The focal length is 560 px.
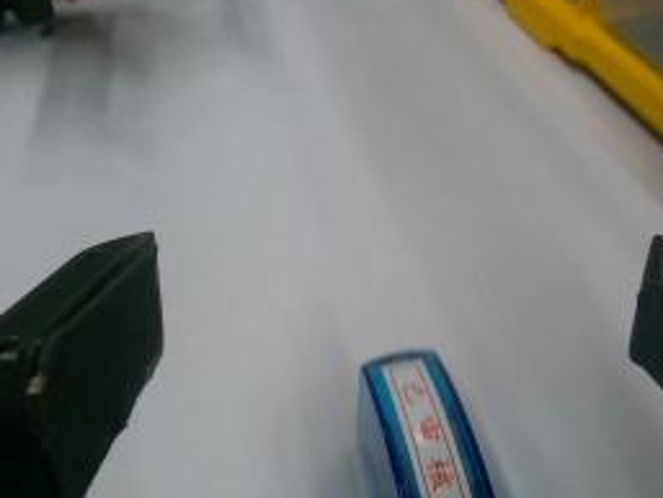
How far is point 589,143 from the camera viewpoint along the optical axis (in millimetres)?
268

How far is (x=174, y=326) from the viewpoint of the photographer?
213 mm

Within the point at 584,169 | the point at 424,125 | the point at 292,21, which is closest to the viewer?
the point at 584,169

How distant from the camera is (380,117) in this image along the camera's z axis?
29.2 cm

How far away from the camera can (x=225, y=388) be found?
19.5cm

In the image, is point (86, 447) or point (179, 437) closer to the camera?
point (86, 447)

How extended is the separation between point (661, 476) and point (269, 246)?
15.8cm

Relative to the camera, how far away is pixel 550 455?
0.173m

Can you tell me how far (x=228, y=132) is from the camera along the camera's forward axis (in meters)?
0.290

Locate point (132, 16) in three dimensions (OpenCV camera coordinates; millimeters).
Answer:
(-135, -158, 378)

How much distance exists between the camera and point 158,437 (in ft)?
0.605

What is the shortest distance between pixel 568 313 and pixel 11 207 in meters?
0.246

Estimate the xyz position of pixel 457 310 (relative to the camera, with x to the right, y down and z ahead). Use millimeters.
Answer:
(47, 23, 210)

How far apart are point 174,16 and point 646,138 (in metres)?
0.299

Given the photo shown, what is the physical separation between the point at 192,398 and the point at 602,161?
207 mm

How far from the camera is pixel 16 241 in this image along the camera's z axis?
0.246 metres

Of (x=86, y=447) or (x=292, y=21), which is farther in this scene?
(x=292, y=21)
